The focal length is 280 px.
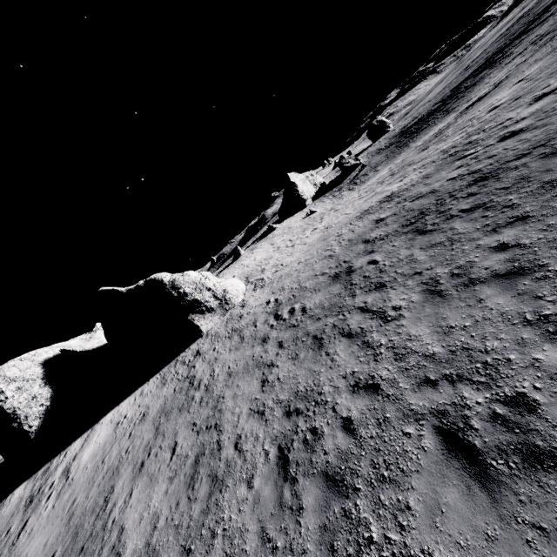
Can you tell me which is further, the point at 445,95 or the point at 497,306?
the point at 445,95

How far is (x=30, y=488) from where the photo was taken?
16953 mm

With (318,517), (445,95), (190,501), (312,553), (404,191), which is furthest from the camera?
(445,95)

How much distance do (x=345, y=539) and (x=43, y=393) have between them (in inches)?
910

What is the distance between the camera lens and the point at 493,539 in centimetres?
343

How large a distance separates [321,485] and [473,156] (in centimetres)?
1474

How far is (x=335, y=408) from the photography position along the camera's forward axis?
693 cm

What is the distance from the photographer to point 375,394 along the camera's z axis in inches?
251

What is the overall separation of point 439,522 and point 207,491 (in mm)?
6400

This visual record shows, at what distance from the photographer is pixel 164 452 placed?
1122 centimetres

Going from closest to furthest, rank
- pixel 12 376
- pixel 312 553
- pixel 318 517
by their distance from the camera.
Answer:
pixel 312 553 < pixel 318 517 < pixel 12 376

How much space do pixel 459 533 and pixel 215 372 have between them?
39.6 feet

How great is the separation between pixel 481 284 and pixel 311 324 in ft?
20.3

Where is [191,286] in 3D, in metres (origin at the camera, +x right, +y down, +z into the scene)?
(-6.48, 0.62, 20.84)

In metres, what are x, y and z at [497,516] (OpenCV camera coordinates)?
(2.79, 3.03, 3.55)

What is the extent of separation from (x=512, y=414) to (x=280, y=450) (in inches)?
203

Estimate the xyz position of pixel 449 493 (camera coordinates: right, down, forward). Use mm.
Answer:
(2497, 3145, 4066)

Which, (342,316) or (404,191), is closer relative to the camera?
(342,316)

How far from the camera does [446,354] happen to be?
5.84 m

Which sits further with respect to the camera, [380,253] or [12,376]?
[12,376]

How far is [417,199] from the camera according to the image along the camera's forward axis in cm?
1381

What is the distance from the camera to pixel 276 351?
38.2 feet

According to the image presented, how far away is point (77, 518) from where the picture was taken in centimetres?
1171
